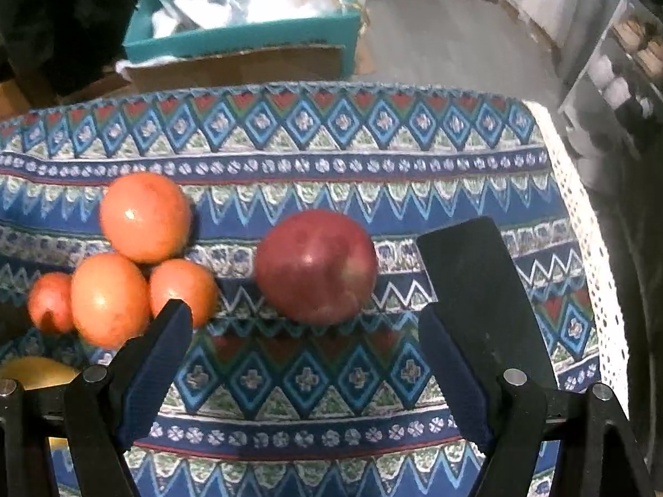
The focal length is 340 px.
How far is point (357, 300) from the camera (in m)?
0.188
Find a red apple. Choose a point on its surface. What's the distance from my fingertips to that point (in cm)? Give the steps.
Where the fingertips would meet: pixel (307, 311), depth ≈ 12.9 cm
Red apple: pixel (317, 262), depth ≈ 17.8 cm
Ahead = object depth - fingertip depth = 17.8 - 12.9 = 4.9 cm
Right of the fingertips ≈ 0.6 cm
Down from the fingertips ≈ -1.3 cm
Distance = √(ahead² + right² + down²) = √(4.9² + 0.6² + (-1.3)²) = 5.1 cm
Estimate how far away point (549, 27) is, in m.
1.058
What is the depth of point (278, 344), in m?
0.214
